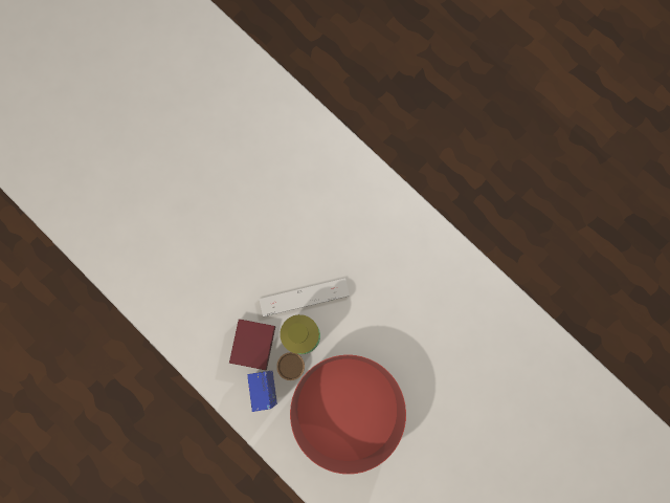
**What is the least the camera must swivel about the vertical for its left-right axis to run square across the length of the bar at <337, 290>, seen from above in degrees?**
around 77°

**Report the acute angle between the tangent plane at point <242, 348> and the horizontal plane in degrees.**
around 0°

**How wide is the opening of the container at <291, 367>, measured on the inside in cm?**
around 4.1 cm

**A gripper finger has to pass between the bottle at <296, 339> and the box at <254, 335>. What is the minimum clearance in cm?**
around 1.8 cm

